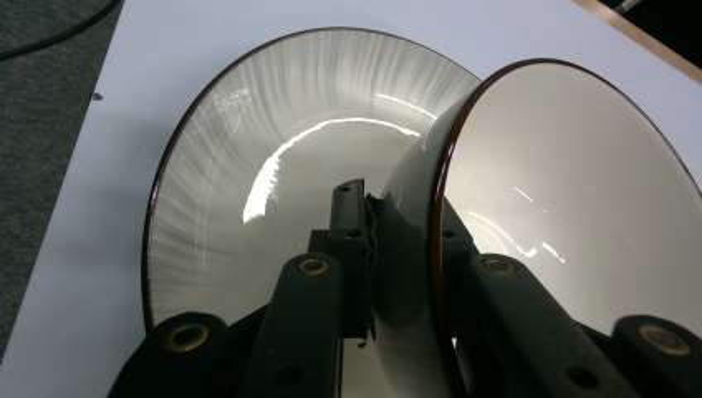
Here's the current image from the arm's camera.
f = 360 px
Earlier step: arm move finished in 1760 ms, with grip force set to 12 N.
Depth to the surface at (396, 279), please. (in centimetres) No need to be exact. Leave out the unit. 8
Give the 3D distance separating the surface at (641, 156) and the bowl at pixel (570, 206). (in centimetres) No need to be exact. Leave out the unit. 3
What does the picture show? A dark robot gripper holds a pale, dark-rimmed bowl by its edge, next to a similar glossy dish on a white surface.
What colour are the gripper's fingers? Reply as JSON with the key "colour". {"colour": "black"}
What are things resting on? A white tabletop
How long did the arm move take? 1760 ms
